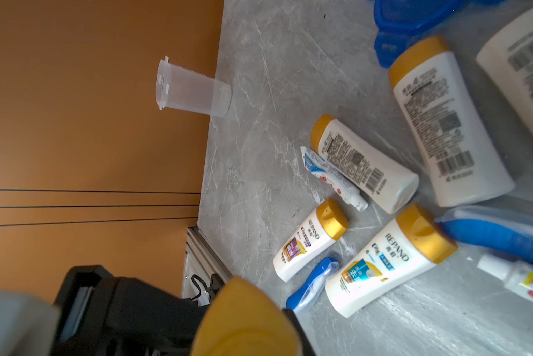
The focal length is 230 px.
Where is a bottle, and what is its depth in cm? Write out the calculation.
Position in the image: (468, 174)
Opposite edges: (408, 49), (479, 201)
Size in pixels = sqrt((479 - 408)**2 + (201 - 49)**2) = 168 px
Actual size ~ 11.9 cm
Depth = focal length * actual size / size in pixels = 230 * 11.9 / 168 = 16.3 cm
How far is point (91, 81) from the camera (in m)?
0.500
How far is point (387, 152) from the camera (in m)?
0.219
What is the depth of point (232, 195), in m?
0.471
